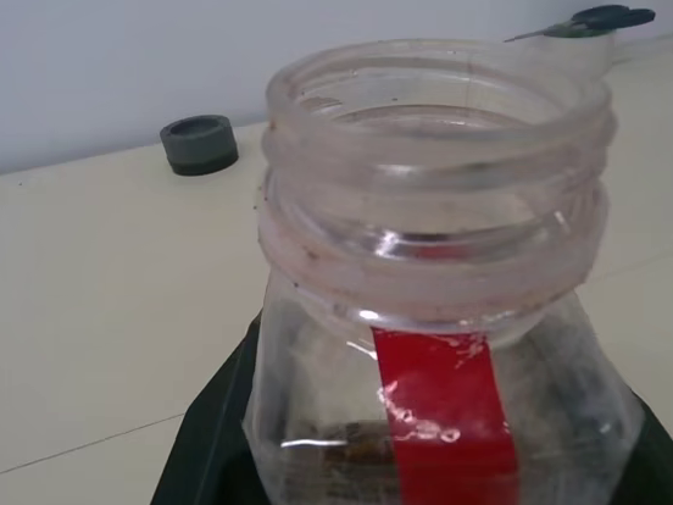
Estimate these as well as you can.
Which has the larger depth value, the surface at (239, 358) or the surface at (238, 154)? the surface at (238, 154)
Which has the larger depth value, the surface at (171, 137) or the surface at (256, 499)? the surface at (171, 137)
Which has the larger depth value, the surface at (18, 473) or the surface at (167, 482)? the surface at (18, 473)
Let me know the depth of the surface at (274, 501). 61 millimeters
Determine the distance from the surface at (167, 482) to the surface at (171, 137). 431 millimeters
Give an estimate of the distance between the surface at (274, 501) and the surface at (18, 473). 202 millimeters
